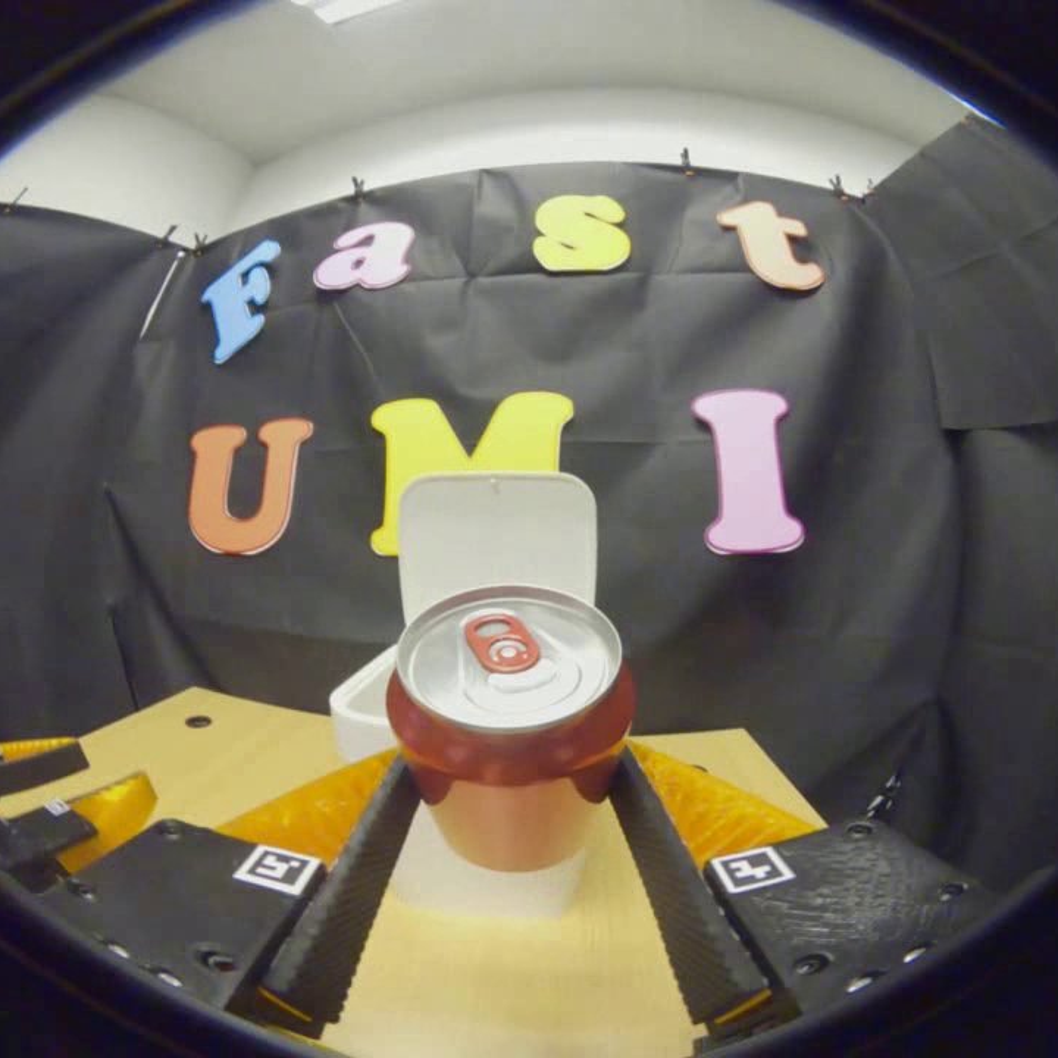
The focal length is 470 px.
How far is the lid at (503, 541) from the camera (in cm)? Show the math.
Actual size ~ 19.3 cm
Edge pixels: (398, 549), (595, 535)
Size in pixels = sqrt((595 - 398)**2 + (549 - 535)**2) = 197 px
Distance = focal length * actual size / size in pixels = 470 * 19.3 / 197 = 46.0 cm
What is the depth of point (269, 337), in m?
0.819
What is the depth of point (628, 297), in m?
0.726
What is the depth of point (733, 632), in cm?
70.2
